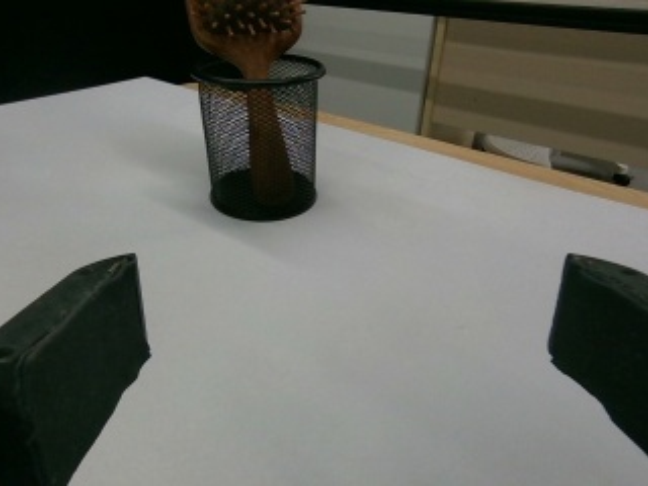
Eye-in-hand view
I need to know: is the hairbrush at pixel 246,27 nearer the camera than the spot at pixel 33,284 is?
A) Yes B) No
B)

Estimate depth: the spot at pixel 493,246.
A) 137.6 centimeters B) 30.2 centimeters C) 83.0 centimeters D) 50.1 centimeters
B)

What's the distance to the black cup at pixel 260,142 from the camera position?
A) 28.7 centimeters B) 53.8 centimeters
A)

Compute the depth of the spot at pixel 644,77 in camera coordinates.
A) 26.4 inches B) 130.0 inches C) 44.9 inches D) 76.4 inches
C)

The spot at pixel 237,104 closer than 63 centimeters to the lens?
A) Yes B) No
A)

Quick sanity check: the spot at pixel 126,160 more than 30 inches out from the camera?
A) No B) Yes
A)

